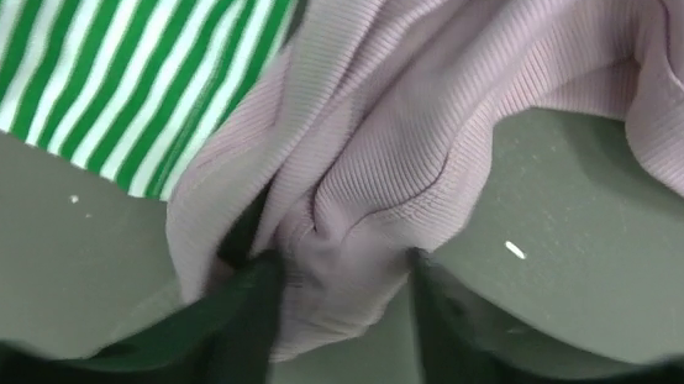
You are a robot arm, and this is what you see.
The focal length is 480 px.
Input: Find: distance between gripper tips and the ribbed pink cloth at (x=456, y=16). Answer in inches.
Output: 3.0
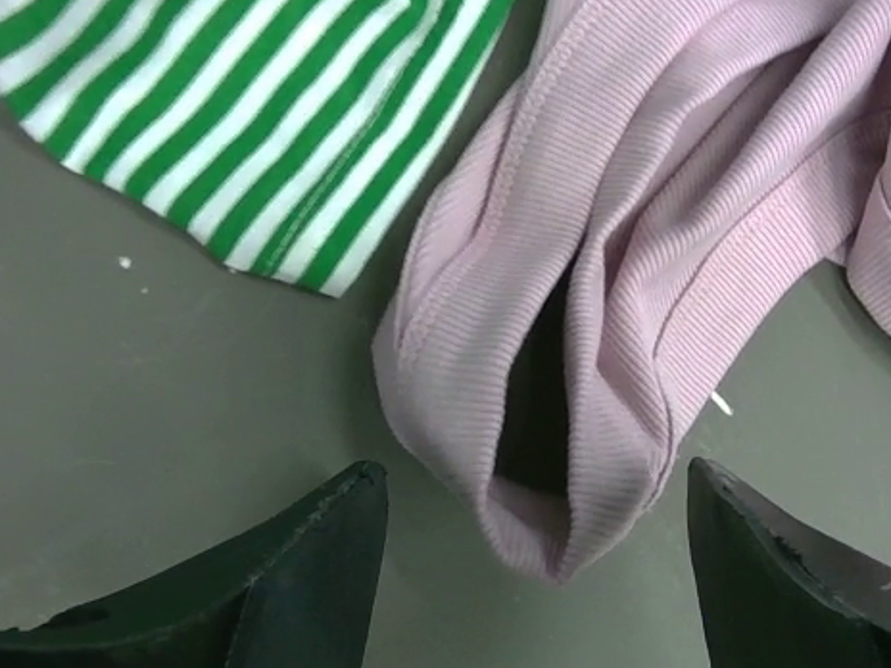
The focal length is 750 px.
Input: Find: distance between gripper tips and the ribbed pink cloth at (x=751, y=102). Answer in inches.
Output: 4.3
